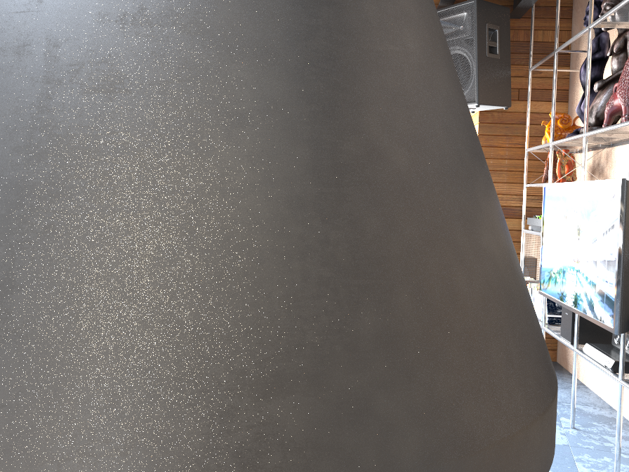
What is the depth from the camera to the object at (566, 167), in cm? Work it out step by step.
Edge pixels: (566, 149), (566, 181)
Real size across the line of sight ~ 20.8 cm
Size in pixels = 181 - 149 = 32 px
Focal length ~ 620 px
Distance from the camera = focal length * real size / size in pixels = 620 * 20.8 / 32 = 403.0 cm
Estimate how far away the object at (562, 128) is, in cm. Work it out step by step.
Edge pixels: (541, 142), (580, 120)
Real size across the line of sight ~ 28.8 cm
Size in pixels = sqrt((580 - 541)**2 + (142 - 120)**2) = 45 px
Distance from the camera = focal length * real size / size in pixels = 620 * 28.8 / 45 = 396.8 cm
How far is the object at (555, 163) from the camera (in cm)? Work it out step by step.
Edge pixels: (557, 148), (557, 182)
Real size across the line of sight ~ 22.8 cm
Size in pixels = 182 - 148 = 34 px
Distance from the camera = focal length * real size / size in pixels = 620 * 22.8 / 34 = 415.8 cm
